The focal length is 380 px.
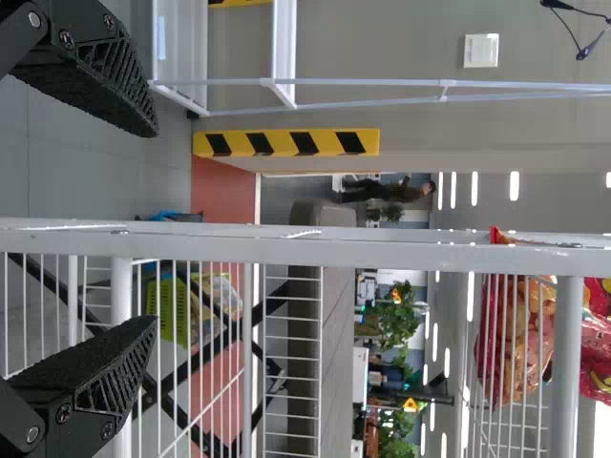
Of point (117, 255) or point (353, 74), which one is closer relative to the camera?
point (117, 255)

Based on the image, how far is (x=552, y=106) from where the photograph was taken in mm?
1347

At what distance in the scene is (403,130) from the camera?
145.7 cm

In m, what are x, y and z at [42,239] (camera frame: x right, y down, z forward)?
(-0.183, 0.010, 0.259)

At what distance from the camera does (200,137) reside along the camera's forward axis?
163.8 cm

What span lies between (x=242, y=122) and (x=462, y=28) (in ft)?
3.08

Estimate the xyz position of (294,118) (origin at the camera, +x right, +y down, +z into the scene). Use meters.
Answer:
(-0.043, -0.442, 1.556)

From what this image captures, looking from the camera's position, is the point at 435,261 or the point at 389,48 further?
the point at 389,48

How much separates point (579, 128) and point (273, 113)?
1.15 meters

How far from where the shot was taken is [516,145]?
54.22 inches

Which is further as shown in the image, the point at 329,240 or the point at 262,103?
the point at 262,103

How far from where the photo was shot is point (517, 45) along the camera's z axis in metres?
1.37

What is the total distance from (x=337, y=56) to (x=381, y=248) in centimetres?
148.1

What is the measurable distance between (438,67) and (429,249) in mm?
1438

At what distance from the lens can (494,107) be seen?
4.548 ft

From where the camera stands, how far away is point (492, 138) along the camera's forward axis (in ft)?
4.56

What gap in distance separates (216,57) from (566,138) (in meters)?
1.43

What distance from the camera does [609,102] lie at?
51.71 inches

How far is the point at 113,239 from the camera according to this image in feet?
0.81

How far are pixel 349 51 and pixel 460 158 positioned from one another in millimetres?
652

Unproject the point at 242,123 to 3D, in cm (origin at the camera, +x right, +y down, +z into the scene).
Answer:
(-26.9, -43.6, 160.6)
